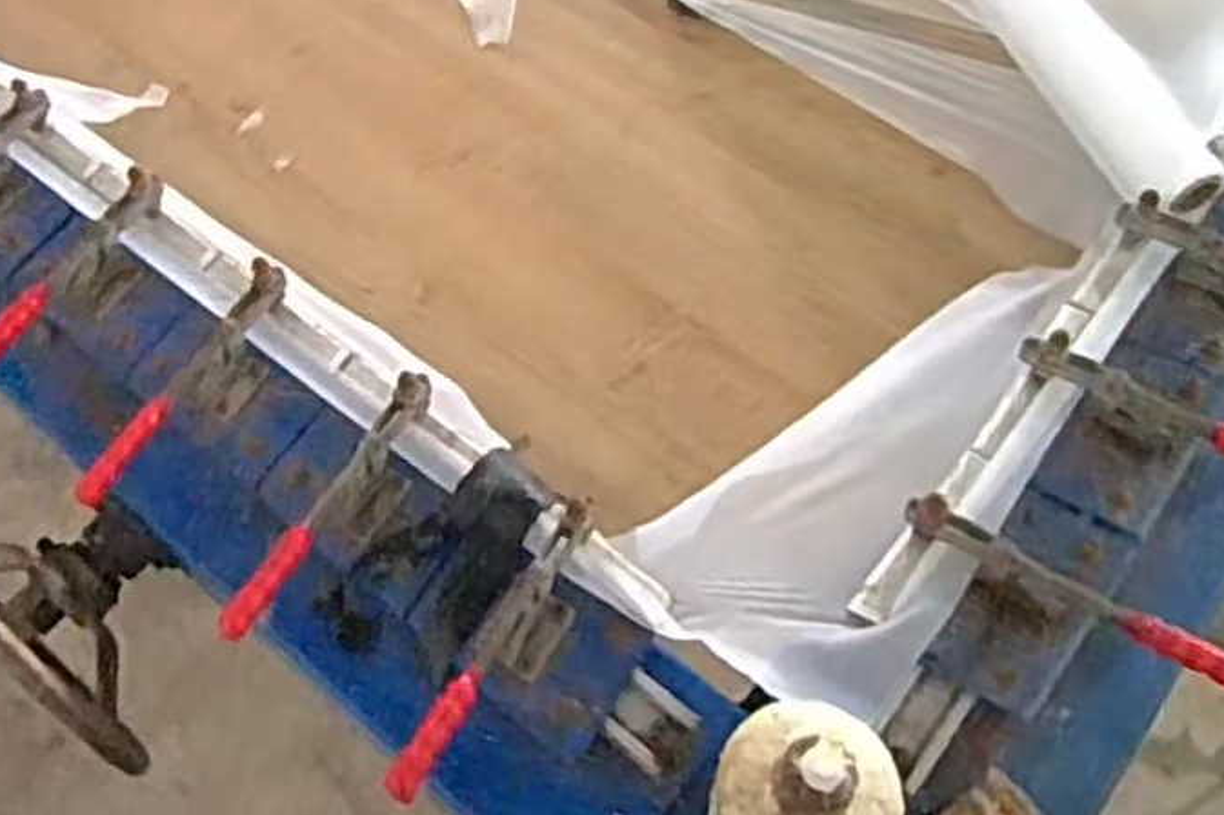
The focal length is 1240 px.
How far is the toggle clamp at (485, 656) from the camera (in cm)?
79.4
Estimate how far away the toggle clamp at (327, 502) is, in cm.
85.2
